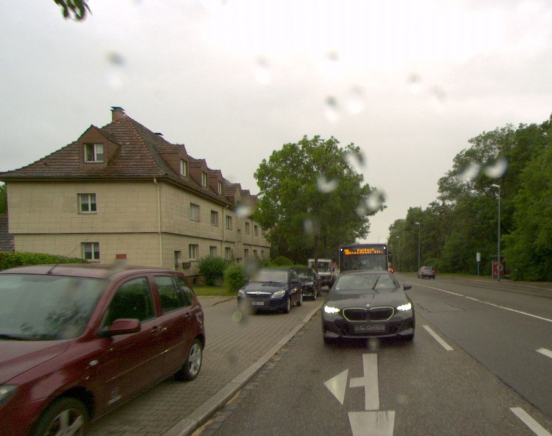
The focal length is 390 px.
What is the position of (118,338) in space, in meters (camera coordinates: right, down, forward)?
(-1.51, 1.22, 4.25)

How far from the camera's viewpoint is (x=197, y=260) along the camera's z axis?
92.5 feet

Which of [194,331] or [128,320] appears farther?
[194,331]

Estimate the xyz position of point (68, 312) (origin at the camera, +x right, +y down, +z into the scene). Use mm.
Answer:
(-2194, 1070, 4828)

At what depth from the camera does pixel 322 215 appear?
2132cm

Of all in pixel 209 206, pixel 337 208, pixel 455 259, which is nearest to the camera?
pixel 337 208

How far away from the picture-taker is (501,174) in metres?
48.1

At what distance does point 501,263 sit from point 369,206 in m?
29.6

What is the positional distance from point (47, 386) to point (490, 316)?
11384 millimetres

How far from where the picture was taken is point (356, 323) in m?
6.87

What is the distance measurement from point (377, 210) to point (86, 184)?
16.0m

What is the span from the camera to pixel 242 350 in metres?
7.95

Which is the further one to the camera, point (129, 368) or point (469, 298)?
point (469, 298)

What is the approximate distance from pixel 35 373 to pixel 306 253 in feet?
153

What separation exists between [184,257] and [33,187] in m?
8.16

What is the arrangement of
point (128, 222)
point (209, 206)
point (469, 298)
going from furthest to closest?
point (209, 206), point (128, 222), point (469, 298)

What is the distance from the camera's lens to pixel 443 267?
208ft

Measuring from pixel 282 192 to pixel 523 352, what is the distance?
1703cm

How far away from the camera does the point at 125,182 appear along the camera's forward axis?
24.1m

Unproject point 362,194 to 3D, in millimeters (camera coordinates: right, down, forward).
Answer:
(4780, -1281, 20872)

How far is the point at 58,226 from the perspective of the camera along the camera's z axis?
79.8ft

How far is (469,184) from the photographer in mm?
56172

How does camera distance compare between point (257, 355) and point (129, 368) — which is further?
point (257, 355)
